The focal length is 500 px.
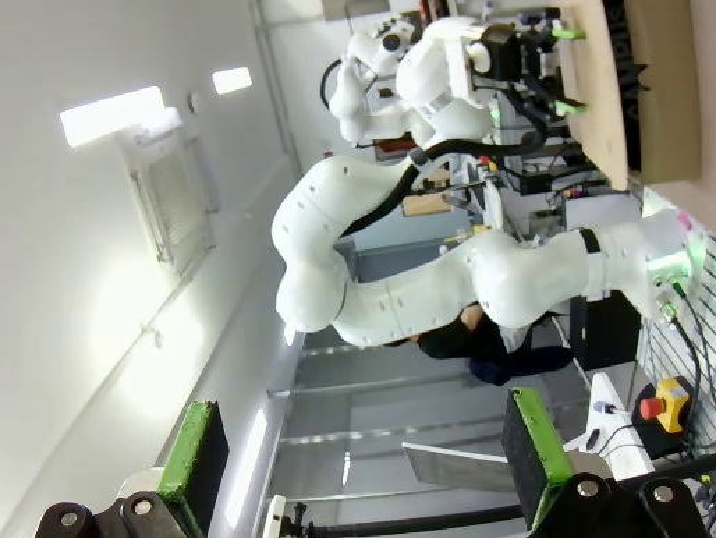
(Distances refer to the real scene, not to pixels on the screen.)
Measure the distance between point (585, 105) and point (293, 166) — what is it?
566.3 cm

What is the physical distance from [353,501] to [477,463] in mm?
2570

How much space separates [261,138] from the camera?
488.8 cm

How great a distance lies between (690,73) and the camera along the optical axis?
0.433 m

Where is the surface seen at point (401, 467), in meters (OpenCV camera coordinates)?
(0.311, 1.359, 3.302)

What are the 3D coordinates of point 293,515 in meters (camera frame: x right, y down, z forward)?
(-0.079, 0.308, 0.582)

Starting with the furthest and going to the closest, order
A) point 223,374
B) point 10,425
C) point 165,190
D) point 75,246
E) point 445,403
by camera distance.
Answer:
point 445,403 → point 223,374 → point 165,190 → point 75,246 → point 10,425

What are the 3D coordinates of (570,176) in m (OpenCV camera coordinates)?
(1.026, -0.447, 2.283)

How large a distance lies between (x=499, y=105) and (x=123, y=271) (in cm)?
192.4

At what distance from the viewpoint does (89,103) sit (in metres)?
2.146

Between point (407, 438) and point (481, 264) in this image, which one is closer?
point (481, 264)

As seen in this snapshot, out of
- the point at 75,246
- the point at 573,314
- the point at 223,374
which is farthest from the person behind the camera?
the point at 223,374

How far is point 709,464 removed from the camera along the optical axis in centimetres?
51.2

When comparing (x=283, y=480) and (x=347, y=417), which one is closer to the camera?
(x=283, y=480)

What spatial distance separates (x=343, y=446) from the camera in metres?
3.577

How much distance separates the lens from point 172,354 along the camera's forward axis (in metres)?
2.672

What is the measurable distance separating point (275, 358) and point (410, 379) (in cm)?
119.9

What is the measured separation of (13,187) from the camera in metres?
1.601

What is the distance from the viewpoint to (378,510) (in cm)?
305.3

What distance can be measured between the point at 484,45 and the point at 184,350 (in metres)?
2.607

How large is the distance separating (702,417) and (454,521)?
0.529m

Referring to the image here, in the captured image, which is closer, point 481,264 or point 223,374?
point 481,264

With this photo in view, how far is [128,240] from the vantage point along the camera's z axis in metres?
2.409
